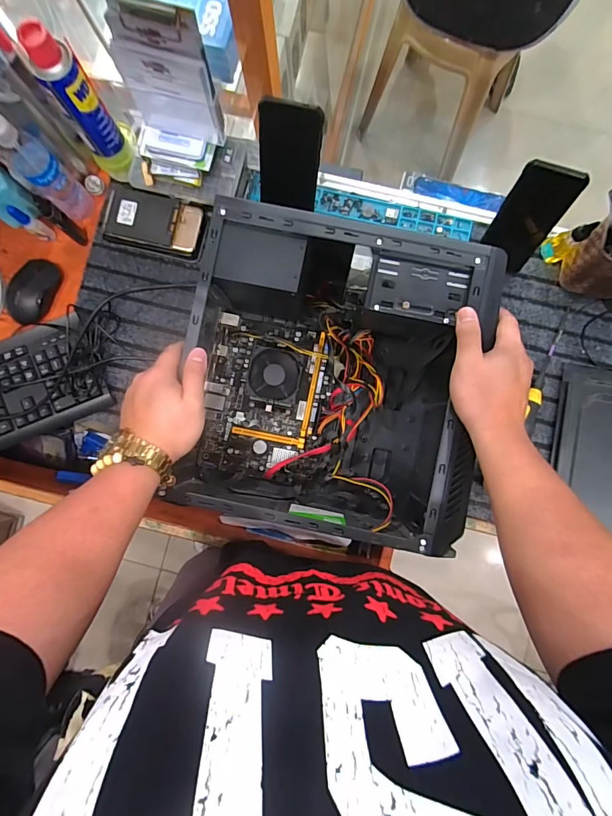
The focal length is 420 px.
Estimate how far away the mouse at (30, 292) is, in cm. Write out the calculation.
Opposite edges: (47, 260), (16, 322)
Real size ≈ 10.6 cm
Size in the image = √((47 − 16)² + (322 − 260)²) = 69 px
Depth = focal length × real size / size in the image = 420 × 10.6 / 69 = 64.5 cm
